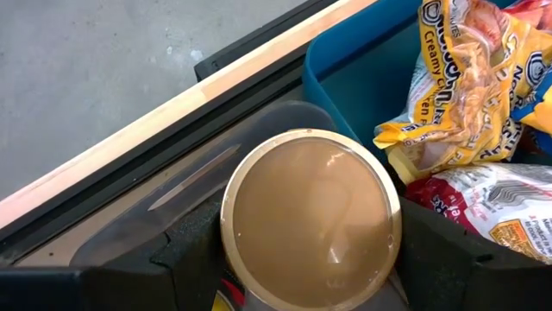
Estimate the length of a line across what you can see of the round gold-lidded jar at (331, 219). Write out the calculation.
Physical size ≈ 5.7 cm
Opposite edges: (220, 219), (401, 219)
Size in the image = 401 - 220 = 181 px
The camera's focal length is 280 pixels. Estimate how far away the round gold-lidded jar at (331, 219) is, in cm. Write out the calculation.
Distance = focal length * physical size / size in the image = 280 * 5.7 / 181 = 8.8 cm
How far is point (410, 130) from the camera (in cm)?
15.9
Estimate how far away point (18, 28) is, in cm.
103.8
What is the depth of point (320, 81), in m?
0.211
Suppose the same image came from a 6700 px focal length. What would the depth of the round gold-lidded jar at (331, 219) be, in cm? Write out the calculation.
Distance = focal length * physical size / size in the image = 6700 * 5.7 / 181 = 211.0 cm
